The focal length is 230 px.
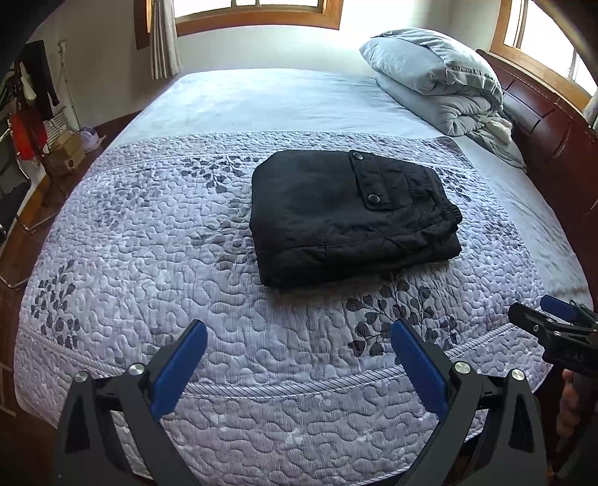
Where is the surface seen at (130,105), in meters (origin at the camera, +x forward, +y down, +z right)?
(1.386, -1.402, -1.590)

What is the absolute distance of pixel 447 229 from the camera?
11.45 inches

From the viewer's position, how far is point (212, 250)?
0.33m

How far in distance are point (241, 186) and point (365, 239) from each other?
0.912 feet

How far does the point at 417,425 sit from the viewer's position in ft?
0.68

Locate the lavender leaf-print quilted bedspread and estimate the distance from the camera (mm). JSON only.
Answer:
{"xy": [150, 262], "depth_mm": 306}

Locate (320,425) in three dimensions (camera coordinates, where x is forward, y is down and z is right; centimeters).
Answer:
(21.2, 20.2, 2.7)

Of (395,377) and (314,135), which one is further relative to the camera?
(314,135)

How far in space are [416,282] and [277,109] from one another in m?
0.73

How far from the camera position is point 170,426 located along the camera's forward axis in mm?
183

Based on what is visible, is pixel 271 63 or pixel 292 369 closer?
pixel 292 369

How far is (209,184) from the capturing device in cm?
42.7

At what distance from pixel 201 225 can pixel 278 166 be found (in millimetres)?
159

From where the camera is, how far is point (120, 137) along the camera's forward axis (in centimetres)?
57.8

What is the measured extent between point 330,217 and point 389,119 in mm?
713

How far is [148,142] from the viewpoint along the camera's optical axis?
53.6 centimetres

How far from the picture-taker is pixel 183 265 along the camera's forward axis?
309 mm

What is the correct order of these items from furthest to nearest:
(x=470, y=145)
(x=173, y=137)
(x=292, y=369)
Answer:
(x=470, y=145), (x=173, y=137), (x=292, y=369)
